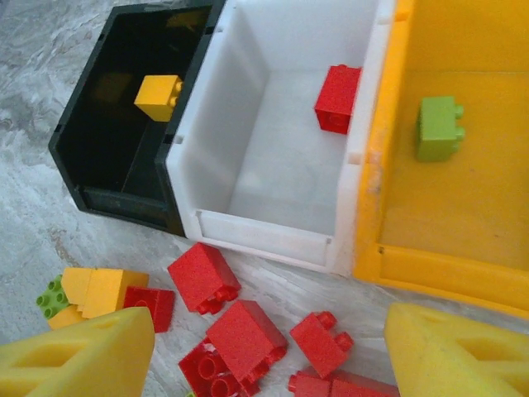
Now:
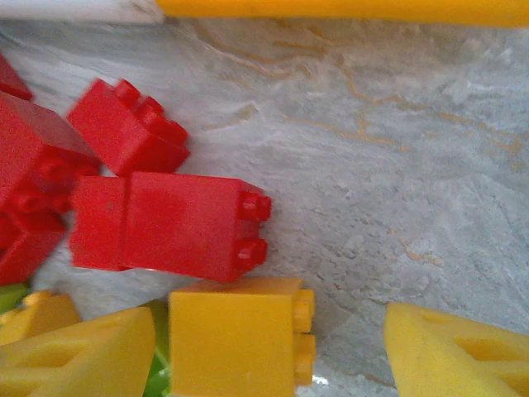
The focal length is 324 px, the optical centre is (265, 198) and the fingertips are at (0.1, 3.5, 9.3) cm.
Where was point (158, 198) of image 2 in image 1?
out of view
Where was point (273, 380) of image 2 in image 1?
out of view
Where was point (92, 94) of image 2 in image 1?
[306, 321]
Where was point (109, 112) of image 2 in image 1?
[318, 336]
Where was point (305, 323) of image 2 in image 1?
out of view
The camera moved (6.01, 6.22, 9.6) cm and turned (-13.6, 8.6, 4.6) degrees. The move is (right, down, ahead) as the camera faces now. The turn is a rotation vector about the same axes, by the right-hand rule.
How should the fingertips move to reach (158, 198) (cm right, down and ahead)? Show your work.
Same point in image 1: out of view, so can't triangulate
Depth by eye ≈ 10.4 cm
Right of the camera = (x - centre x) × depth / focal length = (158 - 265) × 10.4 / 324 = -3.4 cm
Down from the camera = (y - centre y) × depth / focal length = (198 - 198) × 10.4 / 324 = 0.0 cm
Offset = (right, down, depth) - fingertips = (-3.4, 0.0, 10.4) - (0.1, 3.5, 9.3) = (-3.5, -3.5, 1.1) cm
Between the fingers? no
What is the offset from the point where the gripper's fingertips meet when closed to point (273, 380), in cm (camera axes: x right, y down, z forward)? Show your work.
Same point in image 1: out of view, so can't triangulate
Depth by eye ≈ 9.2 cm
Right of the camera = (x - centre x) × depth / focal length = (273 - 265) × 9.2 / 324 = 0.2 cm
Down from the camera = (y - centre y) × depth / focal length = (380 - 198) × 9.2 / 324 = 5.2 cm
Offset = (right, down, depth) - fingertips = (0.2, 5.2, 9.2) - (0.1, 3.5, 9.3) = (0.1, 1.7, -0.1) cm
Between the fingers? maybe
